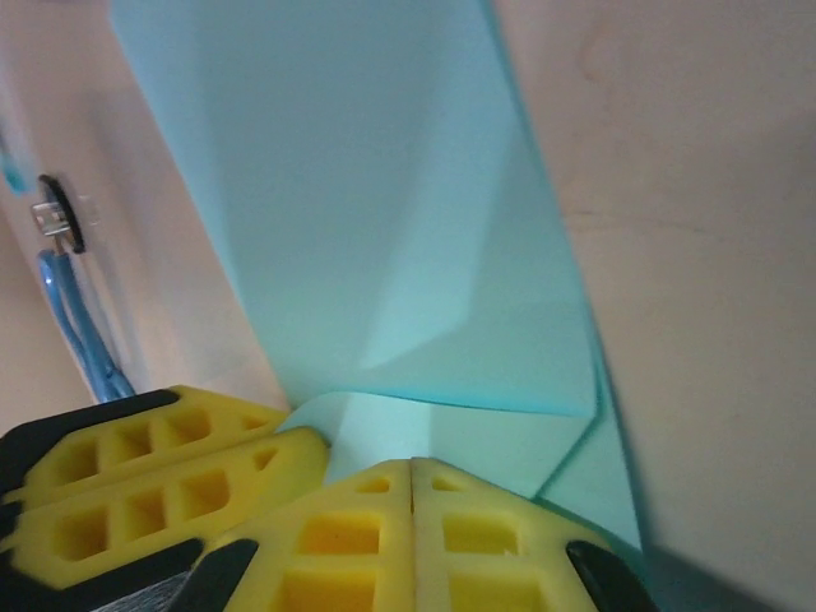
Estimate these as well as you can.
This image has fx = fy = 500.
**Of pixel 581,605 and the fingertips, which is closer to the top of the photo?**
the fingertips

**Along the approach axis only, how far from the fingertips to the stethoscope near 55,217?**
roughly 19.1 centimeters

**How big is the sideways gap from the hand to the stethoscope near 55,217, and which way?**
left: 19.3 centimeters

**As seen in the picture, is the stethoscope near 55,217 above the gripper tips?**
yes

